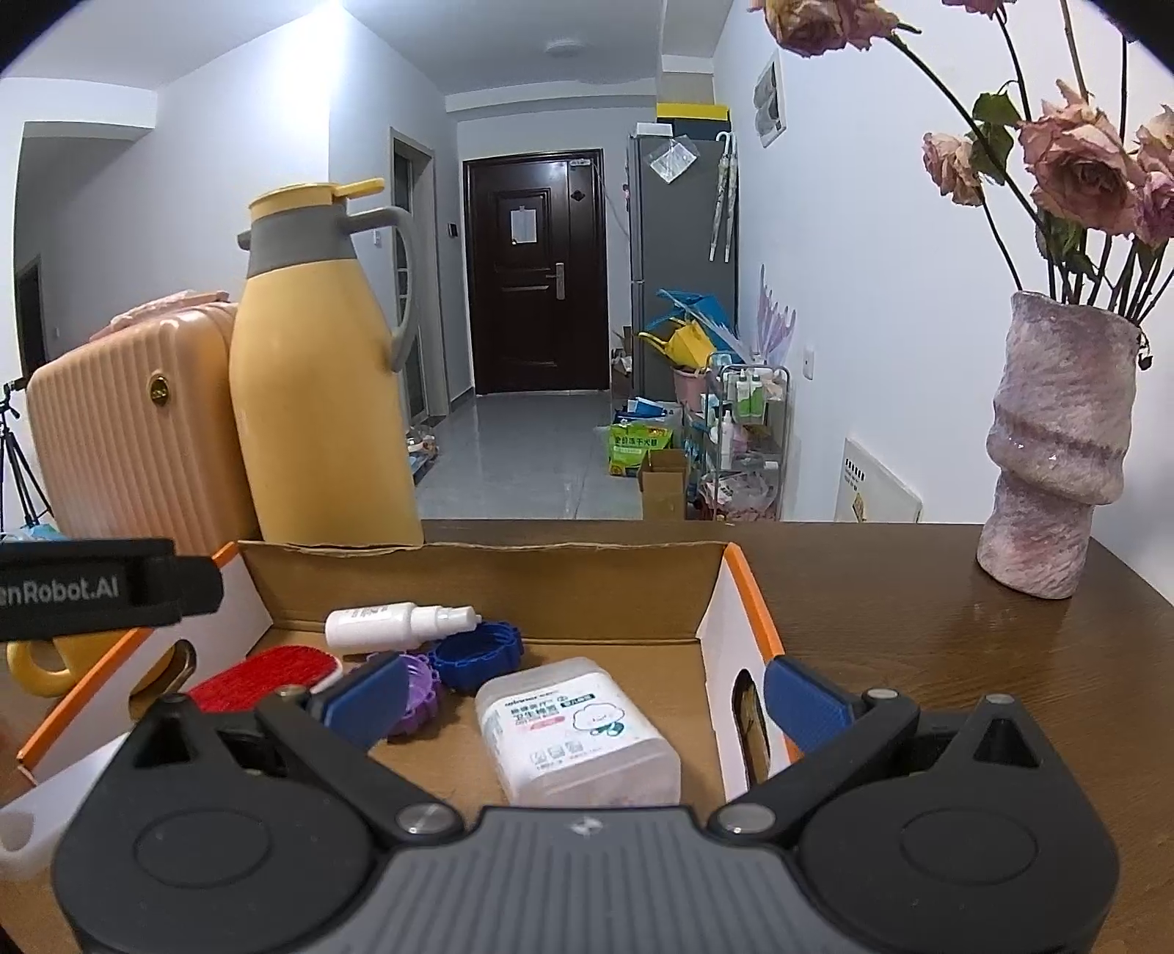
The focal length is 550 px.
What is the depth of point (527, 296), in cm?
414.0
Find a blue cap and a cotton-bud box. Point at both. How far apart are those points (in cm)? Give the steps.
Blue cap: pixel (478, 654), depth ≈ 29.1 cm
Cotton-bud box: pixel (577, 734), depth ≈ 19.7 cm
Difference in the image plane ≈ 5.7 cm
Depth difference = 29.1 - 19.7 = 9.4 cm
Distance = √(difference in the image plane² + depth difference²) = √(5.7² + 9.4²) = 11.0 cm
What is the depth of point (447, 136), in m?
3.450
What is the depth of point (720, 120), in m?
2.232
